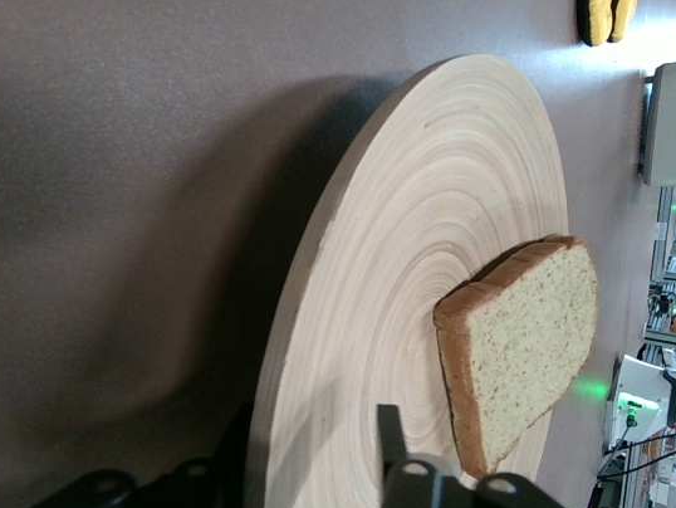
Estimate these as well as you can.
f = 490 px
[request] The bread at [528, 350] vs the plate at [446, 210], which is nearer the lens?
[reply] The plate.
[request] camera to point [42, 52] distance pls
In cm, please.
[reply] About 11.2cm.
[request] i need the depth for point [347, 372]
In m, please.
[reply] About 0.184m.
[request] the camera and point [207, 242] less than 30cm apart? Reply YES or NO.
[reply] YES.
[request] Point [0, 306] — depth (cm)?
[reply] About 11.0cm.
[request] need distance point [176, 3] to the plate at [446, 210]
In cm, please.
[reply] About 15.1cm.
